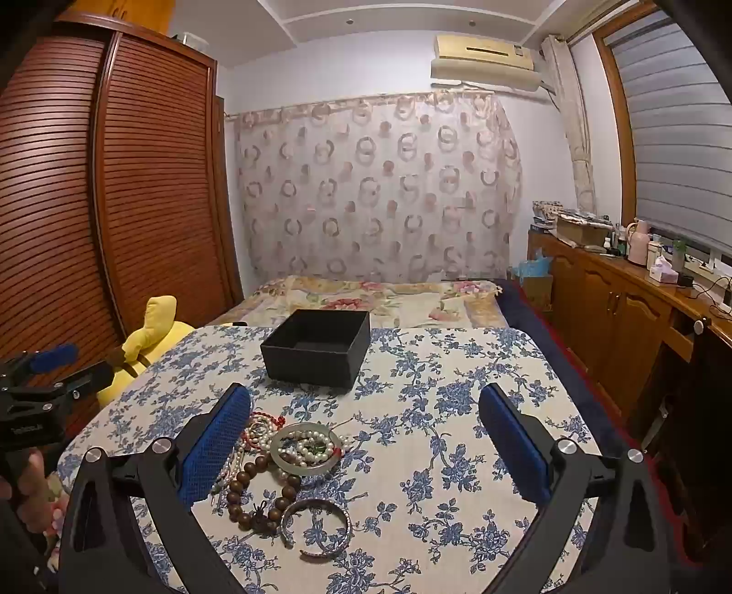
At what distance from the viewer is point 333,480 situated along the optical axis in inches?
9.11

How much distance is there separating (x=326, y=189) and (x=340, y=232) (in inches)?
14.50

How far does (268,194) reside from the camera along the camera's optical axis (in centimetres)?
212.1

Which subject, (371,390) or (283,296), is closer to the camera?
(371,390)

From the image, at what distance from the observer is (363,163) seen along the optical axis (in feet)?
6.452

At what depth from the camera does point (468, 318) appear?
44.80 inches

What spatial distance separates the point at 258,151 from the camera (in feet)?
6.489

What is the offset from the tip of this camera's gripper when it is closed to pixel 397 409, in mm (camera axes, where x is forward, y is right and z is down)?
(191, 38, 84)

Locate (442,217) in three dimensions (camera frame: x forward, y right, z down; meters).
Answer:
(2.043, 0.601, -0.702)

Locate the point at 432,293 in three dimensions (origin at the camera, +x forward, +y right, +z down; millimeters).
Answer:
(1410, 343, -77)

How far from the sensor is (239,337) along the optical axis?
1.686ft

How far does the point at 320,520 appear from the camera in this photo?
190 mm

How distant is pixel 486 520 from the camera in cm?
17.2

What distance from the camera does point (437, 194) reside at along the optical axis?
1.985m

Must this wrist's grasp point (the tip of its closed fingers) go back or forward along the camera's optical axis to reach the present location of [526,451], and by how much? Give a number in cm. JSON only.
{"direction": "back", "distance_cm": 6.3}

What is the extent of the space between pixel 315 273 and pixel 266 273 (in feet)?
1.543

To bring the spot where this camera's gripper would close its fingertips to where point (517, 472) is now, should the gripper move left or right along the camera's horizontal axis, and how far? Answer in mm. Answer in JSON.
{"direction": "right", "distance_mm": 48}

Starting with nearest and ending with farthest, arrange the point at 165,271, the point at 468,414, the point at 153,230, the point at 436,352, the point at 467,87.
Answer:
1. the point at 468,414
2. the point at 436,352
3. the point at 153,230
4. the point at 165,271
5. the point at 467,87

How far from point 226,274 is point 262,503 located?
1441 mm

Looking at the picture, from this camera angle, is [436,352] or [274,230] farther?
[274,230]

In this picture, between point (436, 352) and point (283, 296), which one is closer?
point (436, 352)

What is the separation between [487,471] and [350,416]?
0.168 metres

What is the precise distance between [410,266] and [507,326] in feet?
4.178

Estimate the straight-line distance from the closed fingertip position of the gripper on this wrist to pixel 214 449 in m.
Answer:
0.075

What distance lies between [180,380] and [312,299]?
107.4 centimetres

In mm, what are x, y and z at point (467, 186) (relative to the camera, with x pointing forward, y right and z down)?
(1911, 787, -933)

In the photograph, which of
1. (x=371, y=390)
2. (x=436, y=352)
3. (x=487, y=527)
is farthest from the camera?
(x=436, y=352)
